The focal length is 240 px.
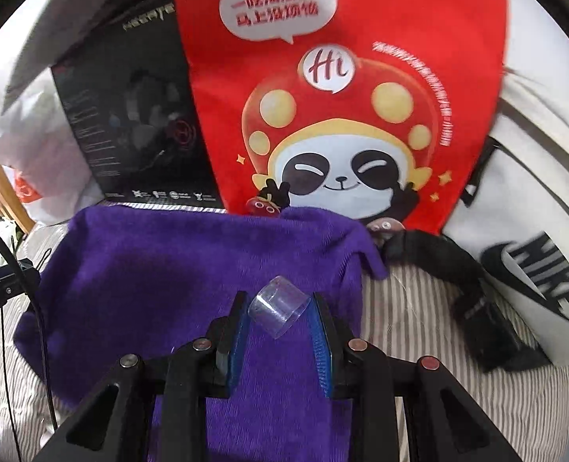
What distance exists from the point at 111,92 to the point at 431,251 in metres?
0.344

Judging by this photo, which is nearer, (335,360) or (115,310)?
(335,360)

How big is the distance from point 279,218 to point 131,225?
16.5 cm

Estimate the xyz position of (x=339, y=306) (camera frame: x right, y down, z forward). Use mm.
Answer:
(40, 55, 166)

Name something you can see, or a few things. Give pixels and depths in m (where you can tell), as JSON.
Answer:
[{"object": "white Nike bag", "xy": [539, 221]}, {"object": "black strap", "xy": [449, 261], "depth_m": 0.185}, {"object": "small clear plastic cup", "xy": [280, 309]}]

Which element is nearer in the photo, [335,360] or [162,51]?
[335,360]

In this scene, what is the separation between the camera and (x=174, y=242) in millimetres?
224

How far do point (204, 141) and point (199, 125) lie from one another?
0.019 m

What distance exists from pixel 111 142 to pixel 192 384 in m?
0.278

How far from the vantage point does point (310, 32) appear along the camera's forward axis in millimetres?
112

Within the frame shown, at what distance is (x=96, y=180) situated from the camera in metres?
0.265

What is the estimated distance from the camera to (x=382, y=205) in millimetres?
196

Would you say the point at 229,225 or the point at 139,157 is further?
the point at 139,157

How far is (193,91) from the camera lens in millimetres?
154

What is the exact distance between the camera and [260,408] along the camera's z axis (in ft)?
0.434

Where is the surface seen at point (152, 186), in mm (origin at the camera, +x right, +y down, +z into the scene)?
(-158, -54, 258)

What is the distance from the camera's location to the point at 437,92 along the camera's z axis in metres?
0.118

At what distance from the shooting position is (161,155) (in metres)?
0.221
